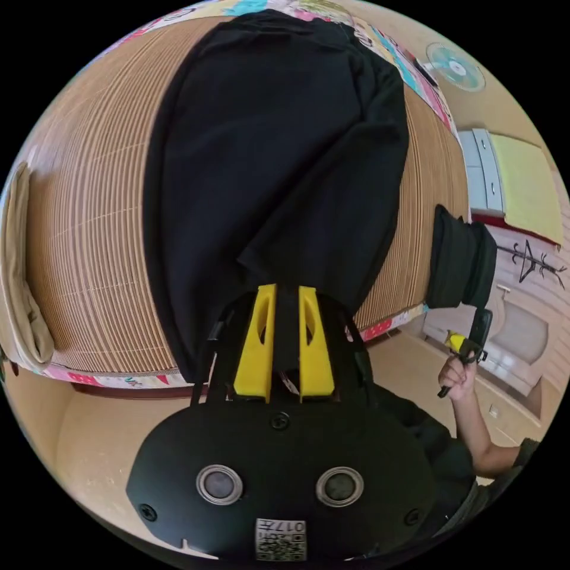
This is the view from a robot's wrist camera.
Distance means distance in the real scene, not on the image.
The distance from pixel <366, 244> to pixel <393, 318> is 24.6 centimetres.
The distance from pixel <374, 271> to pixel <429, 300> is 36.0 centimetres.
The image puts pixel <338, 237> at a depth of 26.1 centimetres.
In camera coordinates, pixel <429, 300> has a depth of 46.7 centimetres.
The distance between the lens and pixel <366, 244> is 28.4 centimetres.
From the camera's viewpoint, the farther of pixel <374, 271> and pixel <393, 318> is pixel <393, 318>.
